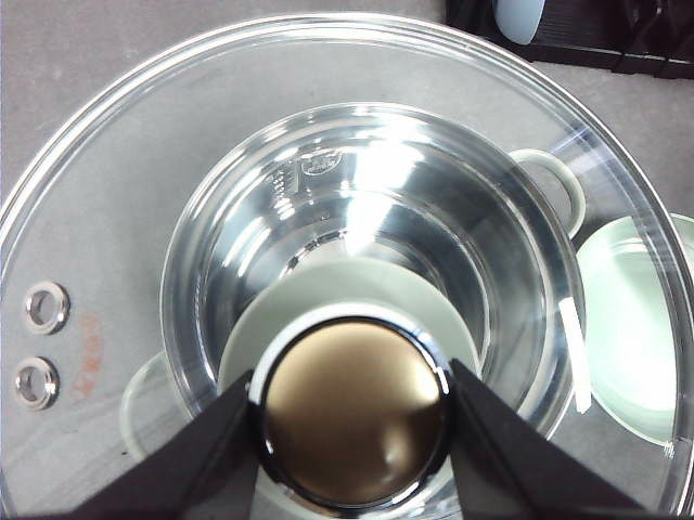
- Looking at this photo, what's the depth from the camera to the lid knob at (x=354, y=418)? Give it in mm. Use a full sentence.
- The camera sees the lid knob at (x=354, y=418) at a depth of 102 mm.
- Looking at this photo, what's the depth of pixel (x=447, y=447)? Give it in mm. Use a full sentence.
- The camera sees pixel (x=447, y=447) at a depth of 105 mm.
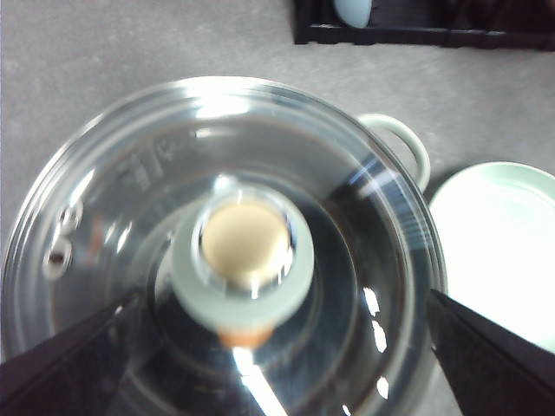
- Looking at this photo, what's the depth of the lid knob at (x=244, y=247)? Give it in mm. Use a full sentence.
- The camera sees the lid knob at (x=244, y=247) at a depth of 171 mm.
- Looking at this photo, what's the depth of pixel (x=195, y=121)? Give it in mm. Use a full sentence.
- The camera sees pixel (x=195, y=121) at a depth of 265 mm.
